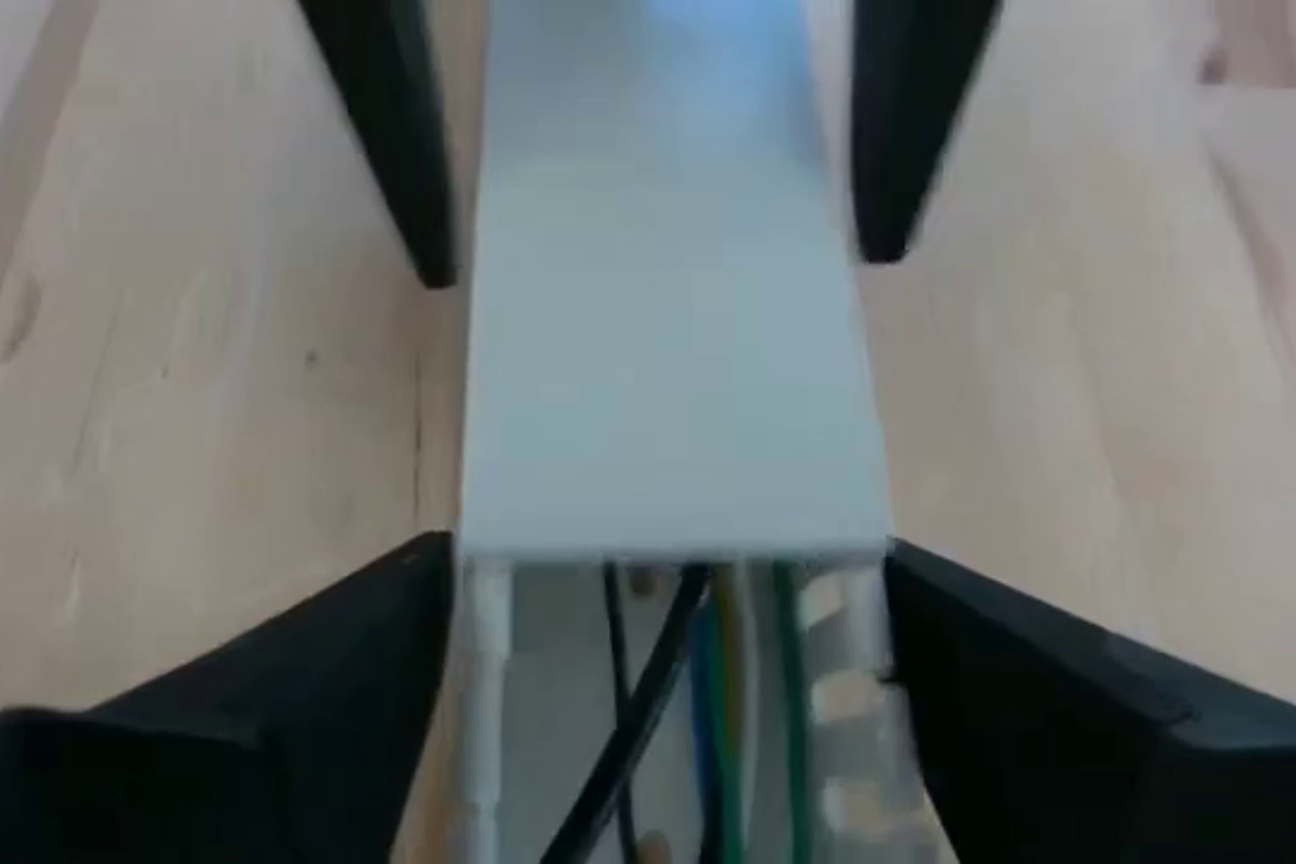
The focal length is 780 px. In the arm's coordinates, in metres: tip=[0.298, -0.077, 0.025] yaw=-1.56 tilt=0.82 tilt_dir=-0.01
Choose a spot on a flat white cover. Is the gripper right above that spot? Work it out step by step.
Flat white cover: pixel (668, 361)
Spot straight below the gripper: (656, 574)
Offset right in the image ≈ 0.000 m
Offset up in the image ≈ 0.020 m
Image right, in the arm's axes = (cos(yaw), sin(yaw)) = (cos(-1.56), sin(-1.56)) = (0.011, -1.000)
Image up, in the arm's axes = (-sin(yaw), cos(yaw)) = (1.000, 0.011)
Move = offset right * image right + offset up * image up = 0.000 * (0.011, -1.000) + 0.020 * (1.000, 0.011) = (0.020, 0.000) m
Target = tip + move = (0.298, -0.077) + (0.020, 0.000) = (0.318, -0.077) m
Distance to move = sqrt(0.020^2 + 0.000^2) = 0.02000 m
Lined up (within 0.02 m)? 0.02000 >= 0.02, so no
